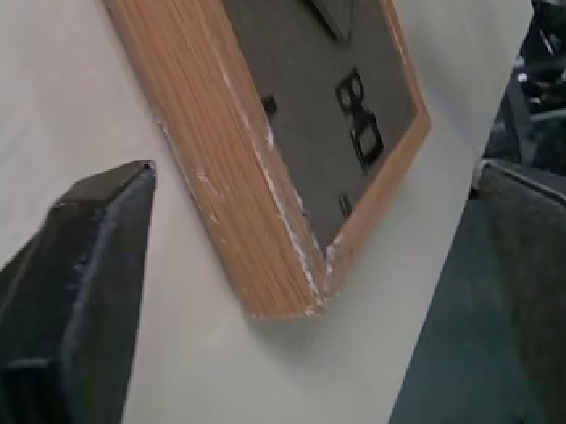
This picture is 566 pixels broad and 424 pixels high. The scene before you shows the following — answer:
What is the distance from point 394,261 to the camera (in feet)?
0.88

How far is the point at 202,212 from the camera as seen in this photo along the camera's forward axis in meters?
0.17

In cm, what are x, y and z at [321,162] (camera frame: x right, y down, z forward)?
(1.2, -1.6, 19.8)

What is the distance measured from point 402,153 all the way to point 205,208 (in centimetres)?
11.4

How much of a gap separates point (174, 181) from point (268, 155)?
0.084 feet

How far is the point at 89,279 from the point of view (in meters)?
0.07

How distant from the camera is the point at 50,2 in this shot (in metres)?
0.14

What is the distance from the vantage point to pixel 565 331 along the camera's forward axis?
7.7 cm

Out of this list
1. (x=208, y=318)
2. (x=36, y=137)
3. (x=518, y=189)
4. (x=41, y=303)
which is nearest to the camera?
(x=41, y=303)

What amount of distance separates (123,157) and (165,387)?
0.06 metres

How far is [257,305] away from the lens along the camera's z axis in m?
0.18

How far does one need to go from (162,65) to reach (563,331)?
0.380 ft

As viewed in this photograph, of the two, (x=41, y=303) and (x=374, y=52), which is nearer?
(x=41, y=303)

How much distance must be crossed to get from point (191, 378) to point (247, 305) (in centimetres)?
2.8

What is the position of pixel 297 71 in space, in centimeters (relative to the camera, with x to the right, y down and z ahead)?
(0.4, -4.3, 19.3)

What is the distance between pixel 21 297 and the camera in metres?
0.07

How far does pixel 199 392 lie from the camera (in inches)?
6.28

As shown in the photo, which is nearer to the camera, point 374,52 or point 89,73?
point 89,73

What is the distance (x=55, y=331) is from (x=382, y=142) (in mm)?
197

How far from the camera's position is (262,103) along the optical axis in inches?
6.72

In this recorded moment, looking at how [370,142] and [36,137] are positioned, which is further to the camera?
[370,142]

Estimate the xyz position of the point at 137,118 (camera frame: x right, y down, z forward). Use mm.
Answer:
(-35, -23, 153)

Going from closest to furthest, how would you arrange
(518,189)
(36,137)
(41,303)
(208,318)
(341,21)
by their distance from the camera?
(41,303), (518,189), (36,137), (208,318), (341,21)
